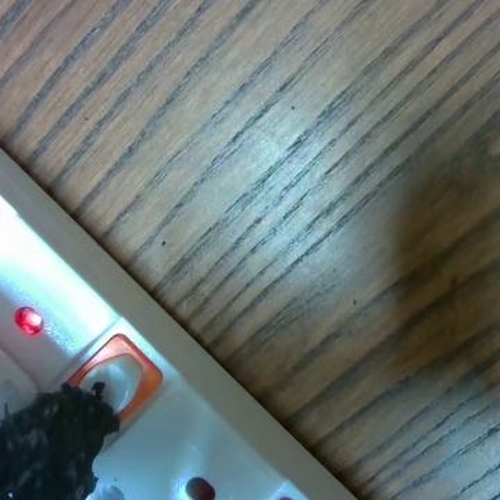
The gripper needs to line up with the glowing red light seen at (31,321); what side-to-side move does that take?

Probably 6.5 cm left.

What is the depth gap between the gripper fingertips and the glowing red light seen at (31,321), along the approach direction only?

1.3 cm from the fingertips.

